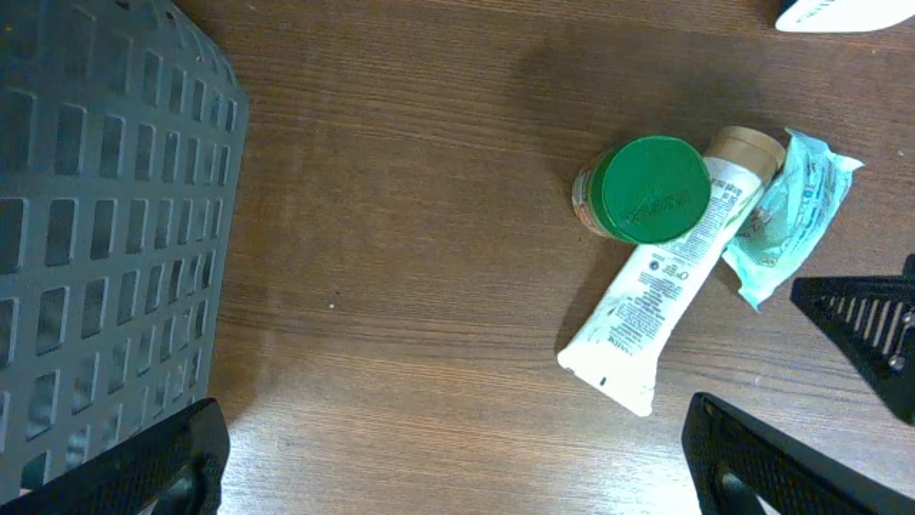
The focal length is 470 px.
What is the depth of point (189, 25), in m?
0.265
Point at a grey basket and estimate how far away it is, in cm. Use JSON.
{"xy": [125, 102], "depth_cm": 20.2}
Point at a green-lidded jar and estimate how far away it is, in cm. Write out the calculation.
Pixel: (644, 186)
Opposite edges: (641, 139), (641, 242)
Size in the image = 242 - 139 = 103 px
Actual size ≈ 6.1 cm
Distance from the camera = focal length · actual size / size in the image = 470 · 6.1 / 103 = 27.8 cm
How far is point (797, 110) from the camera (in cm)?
35.1
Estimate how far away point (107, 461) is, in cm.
6.7
